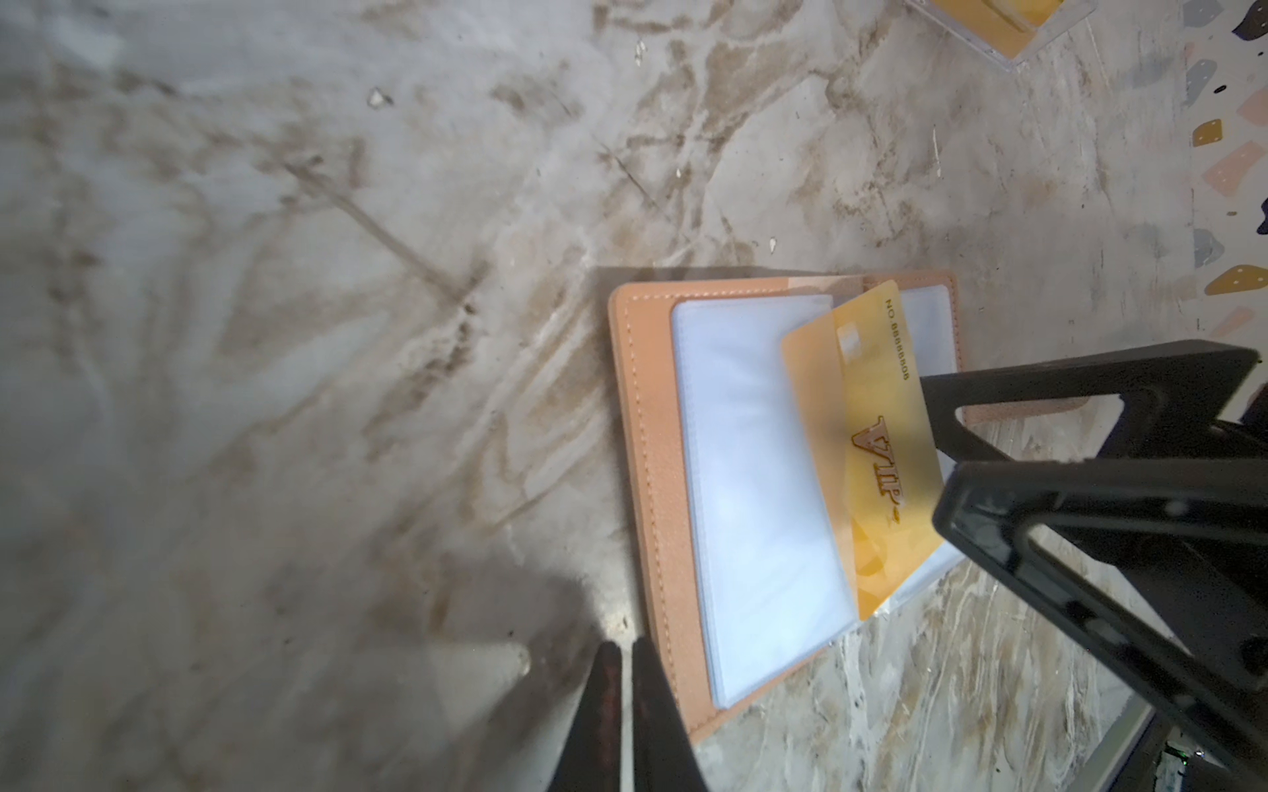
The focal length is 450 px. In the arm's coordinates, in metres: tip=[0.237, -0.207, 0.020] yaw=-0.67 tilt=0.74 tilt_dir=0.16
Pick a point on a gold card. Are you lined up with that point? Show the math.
Gold card: pixel (847, 356)
Going straight down, the gripper lands at: (606, 647)
Gap right in the image ≈ 0.072 m
Gap up in the image ≈ 0.067 m
Image right, in the arm's axes = (cos(yaw), sin(yaw)) = (cos(-0.67), sin(-0.67)) = (0.784, -0.621)
Image up, in the arm's axes = (-sin(yaw), cos(yaw)) = (0.621, 0.784)
Move = gap right · image right + gap up · image up = 0.072 · (0.784, -0.621) + 0.067 · (0.621, 0.784) = (0.098, 0.008) m
New position = tip + move = (0.237, -0.207) + (0.098, 0.008) = (0.335, -0.199) m
Distance to move = √(0.098² + 0.008²) = 0.098 m
Lined up (within 0.02 m)? 0.098 ≥ 0.02, so no
